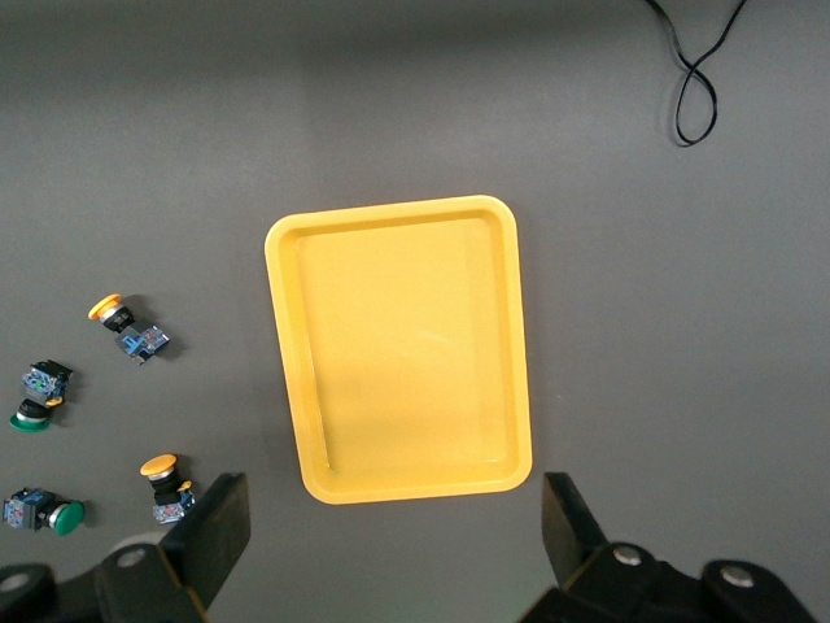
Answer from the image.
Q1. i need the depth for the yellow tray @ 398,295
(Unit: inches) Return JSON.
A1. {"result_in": 22.2}

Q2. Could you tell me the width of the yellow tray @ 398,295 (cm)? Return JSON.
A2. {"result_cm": 26.3}

